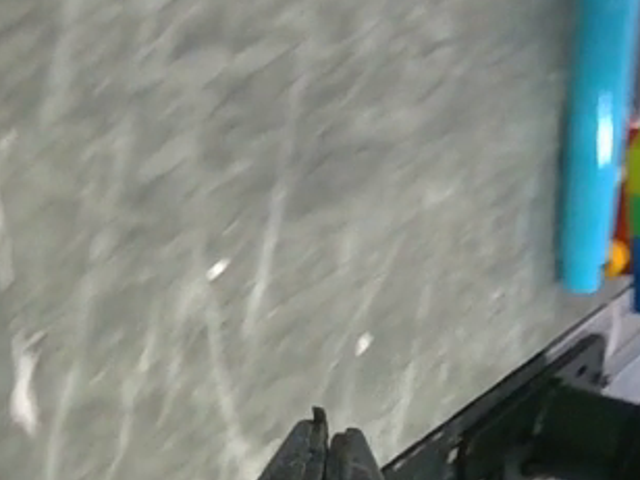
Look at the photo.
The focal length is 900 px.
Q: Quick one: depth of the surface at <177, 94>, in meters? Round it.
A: Maybe 0.31 meters.
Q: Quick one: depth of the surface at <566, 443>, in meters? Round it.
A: Maybe 0.54 meters.
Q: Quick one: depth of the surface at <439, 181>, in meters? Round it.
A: Maybe 0.45 meters.
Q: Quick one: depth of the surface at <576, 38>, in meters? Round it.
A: Maybe 0.52 meters.
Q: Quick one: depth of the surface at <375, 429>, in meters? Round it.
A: Maybe 0.44 meters.
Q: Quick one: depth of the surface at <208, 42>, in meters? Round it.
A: Maybe 0.32 meters.
